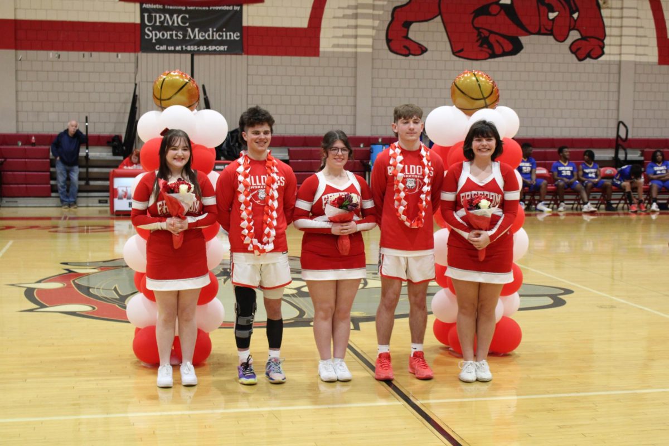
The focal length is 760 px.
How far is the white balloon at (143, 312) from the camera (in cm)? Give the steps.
Endpoints: (140, 293), (140, 328)
True span ≈ 21.0 cm
Apparent span = 328 − 293 = 35 px
Distance from the camera = focal length × true span ÷ apparent span = 760 × 21.0 ÷ 35 = 456.0 cm
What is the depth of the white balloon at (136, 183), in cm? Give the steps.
Endpoints: (146, 172), (131, 196)
True span ≈ 15.8 cm
Apparent span = √((146 − 131)² + (196 − 172)²) = 28 px
Distance from the camera = focal length × true span ÷ apparent span = 760 × 15.8 ÷ 28 = 428.9 cm
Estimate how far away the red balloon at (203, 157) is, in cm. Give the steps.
Endpoints: (204, 145), (204, 173)
True span ≈ 16.8 cm
Apparent span = 173 − 145 = 28 px
Distance from the camera = focal length × true span ÷ apparent span = 760 × 16.8 ÷ 28 = 456.0 cm
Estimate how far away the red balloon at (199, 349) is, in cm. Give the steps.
Endpoints: (172, 347), (212, 347)
True span ≈ 24.0 cm
Apparent span = 212 − 172 = 40 px
Distance from the camera = focal length × true span ÷ apparent span = 760 × 24.0 ÷ 40 = 456.0 cm
